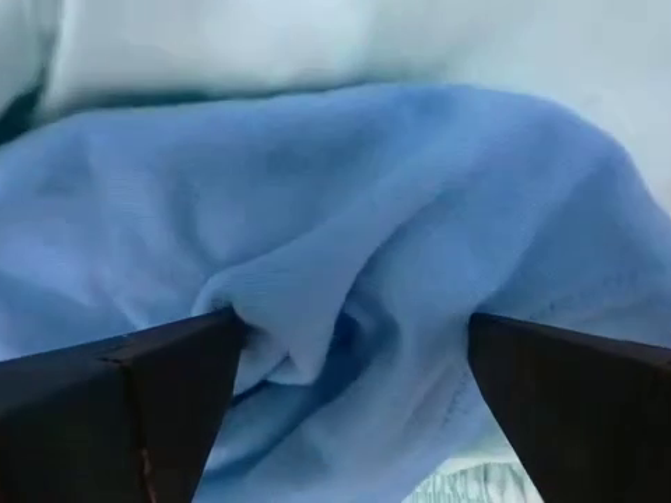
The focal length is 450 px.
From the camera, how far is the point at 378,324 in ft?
0.345

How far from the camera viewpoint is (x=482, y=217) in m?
0.100

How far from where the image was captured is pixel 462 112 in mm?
98

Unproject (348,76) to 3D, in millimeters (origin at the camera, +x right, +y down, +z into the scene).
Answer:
(3, -41, 107)

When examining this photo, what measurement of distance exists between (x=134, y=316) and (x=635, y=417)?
100mm

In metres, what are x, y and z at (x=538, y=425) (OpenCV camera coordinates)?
(0.037, 0.032, 0.085)

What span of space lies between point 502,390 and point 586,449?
22mm

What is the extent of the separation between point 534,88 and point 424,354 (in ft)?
0.248

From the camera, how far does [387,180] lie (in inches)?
3.79

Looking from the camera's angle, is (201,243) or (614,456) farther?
(201,243)

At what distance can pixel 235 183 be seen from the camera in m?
0.100

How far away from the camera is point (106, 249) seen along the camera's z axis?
0.327 feet

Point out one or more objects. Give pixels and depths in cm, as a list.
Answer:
- aqua-blue cloth (340, 182): 10.1 cm

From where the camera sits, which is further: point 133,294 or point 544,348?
point 133,294

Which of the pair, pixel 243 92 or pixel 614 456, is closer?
pixel 614 456

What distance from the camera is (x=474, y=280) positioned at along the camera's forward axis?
0.102 meters

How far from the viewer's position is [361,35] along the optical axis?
10.5 centimetres
